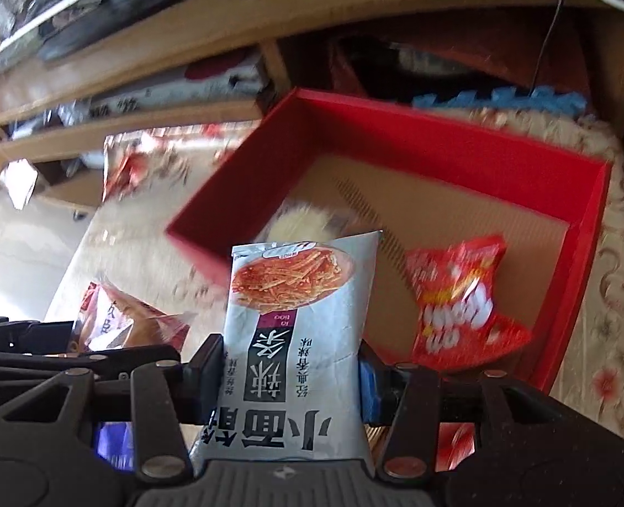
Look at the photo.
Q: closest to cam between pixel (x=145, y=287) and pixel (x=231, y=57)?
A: Pixel (x=145, y=287)
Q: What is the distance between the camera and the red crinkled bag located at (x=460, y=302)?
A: 25.8 cm
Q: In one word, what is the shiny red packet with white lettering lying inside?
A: box
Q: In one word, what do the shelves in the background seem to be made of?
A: wood
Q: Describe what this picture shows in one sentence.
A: A black gripper holds a silver snack packet with Chinese writing in front of an open red box containing other packaged snacks, on a patterned beige surface.
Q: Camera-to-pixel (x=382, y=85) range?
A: 47.6 cm
